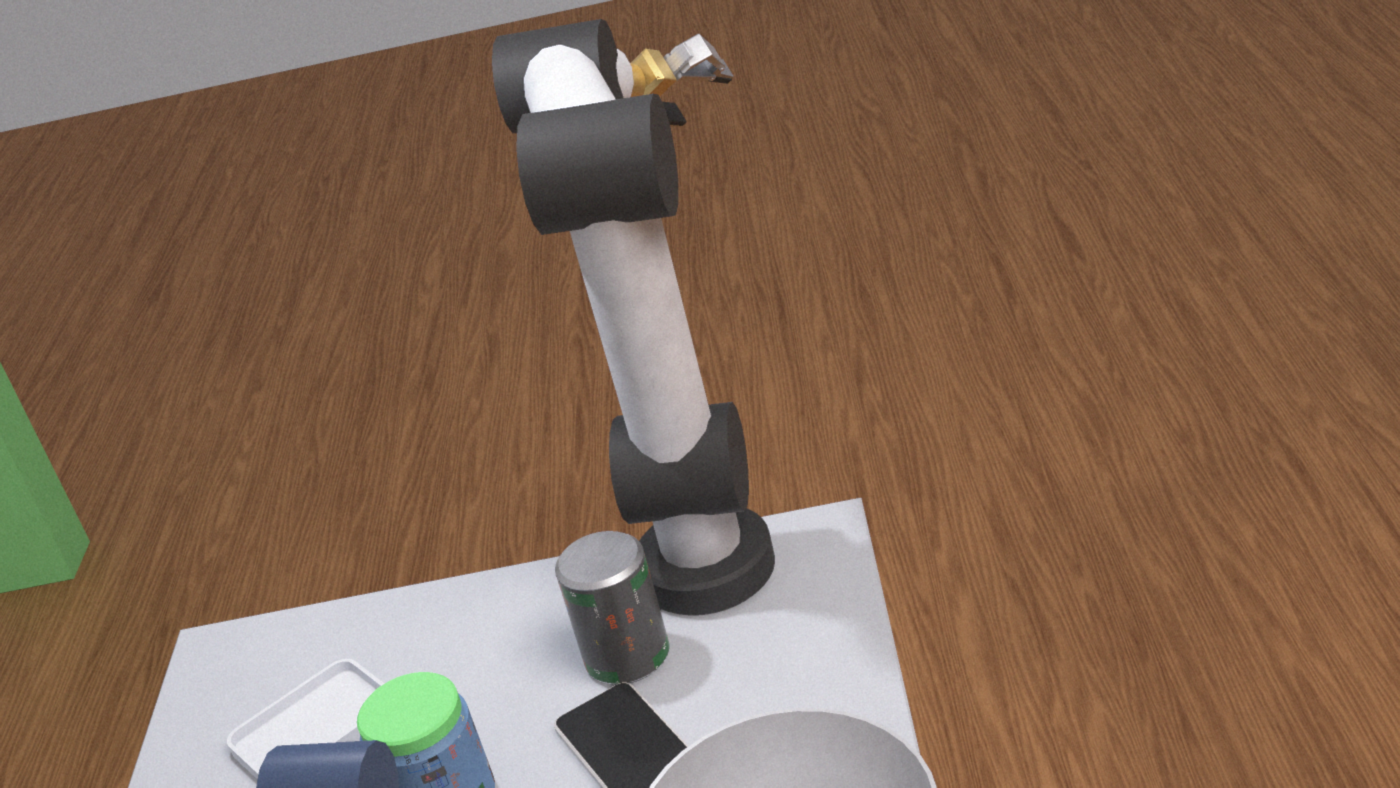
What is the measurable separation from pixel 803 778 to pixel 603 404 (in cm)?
220.3

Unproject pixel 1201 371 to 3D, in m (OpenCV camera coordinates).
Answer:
(0.912, -0.041, 3.034)

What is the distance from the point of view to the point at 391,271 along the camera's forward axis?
4075 mm

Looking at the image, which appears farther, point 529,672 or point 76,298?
point 76,298

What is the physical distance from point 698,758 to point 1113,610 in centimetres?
154.2

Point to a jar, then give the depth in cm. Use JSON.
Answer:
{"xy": [426, 732], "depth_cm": 122.8}

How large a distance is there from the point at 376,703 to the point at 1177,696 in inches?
57.41

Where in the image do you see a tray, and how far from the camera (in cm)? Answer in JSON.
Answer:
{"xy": [307, 714], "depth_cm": 143.0}

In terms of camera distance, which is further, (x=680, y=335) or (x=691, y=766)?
(x=680, y=335)

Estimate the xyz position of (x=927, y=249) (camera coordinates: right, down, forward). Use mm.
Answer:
(494, -314, 3624)

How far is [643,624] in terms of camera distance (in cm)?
135.9

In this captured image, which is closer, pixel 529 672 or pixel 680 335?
pixel 680 335

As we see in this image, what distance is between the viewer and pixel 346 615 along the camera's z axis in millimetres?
1542

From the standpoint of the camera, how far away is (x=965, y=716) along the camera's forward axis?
2.43m

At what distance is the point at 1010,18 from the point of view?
182.62 inches

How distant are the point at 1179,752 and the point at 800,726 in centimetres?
130.0

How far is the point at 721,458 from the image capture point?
1.37 metres

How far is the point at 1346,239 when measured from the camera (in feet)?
10.87

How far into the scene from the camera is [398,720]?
1.25 metres
